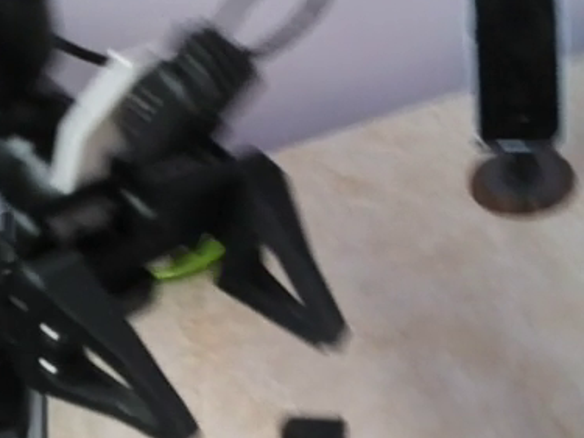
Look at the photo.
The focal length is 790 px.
nearest to cam (the point at 248,141|the point at 519,268) - the point at 519,268
nearest to cam (the point at 477,381|the point at 44,318) - the point at 44,318
nearest to cam (the point at 401,127|the point at 363,231) - the point at 363,231
depth at the point at 377,225 - 0.70 metres
dist the point at 519,268 to the point at 363,231 - 0.14 metres
